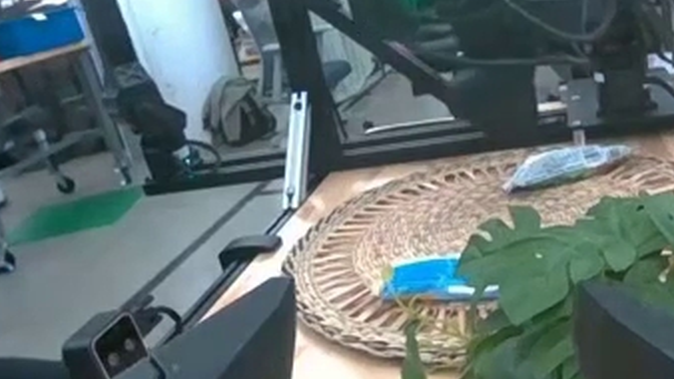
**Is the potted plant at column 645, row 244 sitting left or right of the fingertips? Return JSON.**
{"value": "right"}

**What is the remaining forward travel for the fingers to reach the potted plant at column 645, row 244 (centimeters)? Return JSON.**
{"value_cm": 11.9}

